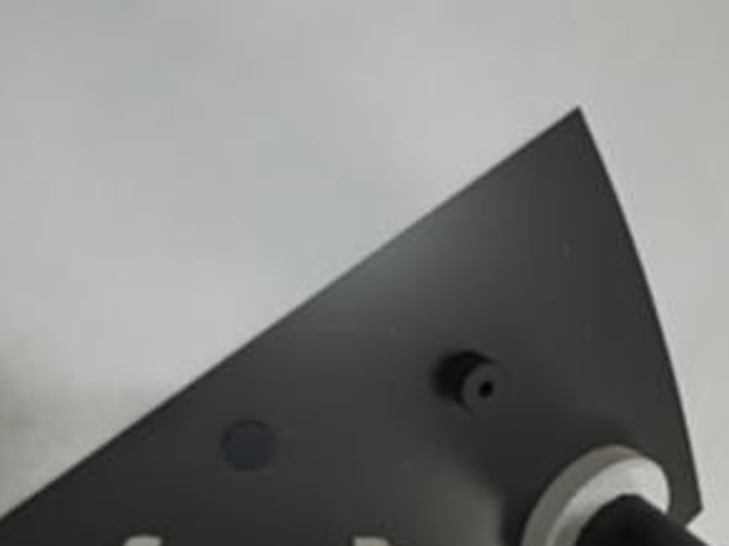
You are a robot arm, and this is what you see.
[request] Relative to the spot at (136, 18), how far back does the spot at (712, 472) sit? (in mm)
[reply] approximately 156 mm
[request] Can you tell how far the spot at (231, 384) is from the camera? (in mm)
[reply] approximately 224 mm
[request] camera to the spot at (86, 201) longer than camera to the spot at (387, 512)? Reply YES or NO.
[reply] NO
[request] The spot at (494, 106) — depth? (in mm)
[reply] approximately 246 mm
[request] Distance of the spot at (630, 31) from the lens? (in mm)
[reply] approximately 266 mm
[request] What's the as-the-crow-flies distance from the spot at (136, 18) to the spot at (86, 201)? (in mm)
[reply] approximately 66 mm
